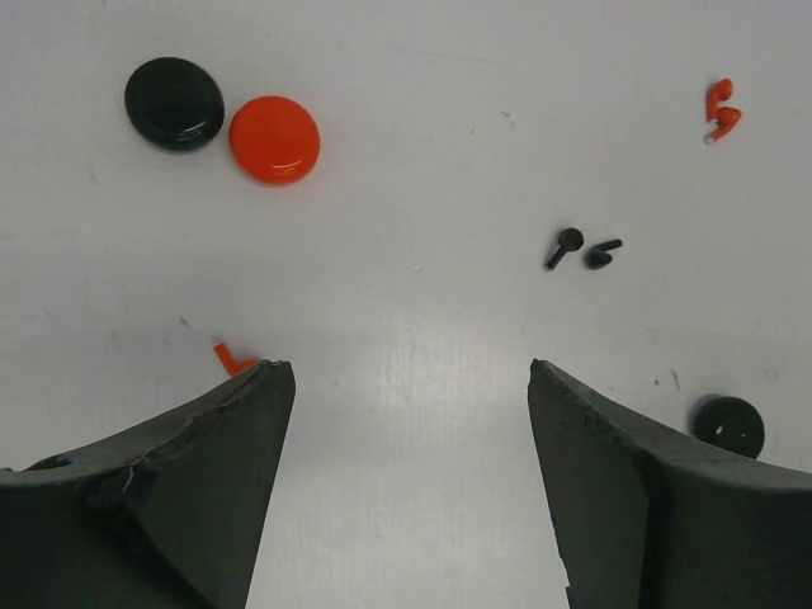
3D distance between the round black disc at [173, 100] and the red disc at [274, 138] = 54 mm
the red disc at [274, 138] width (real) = 47 mm
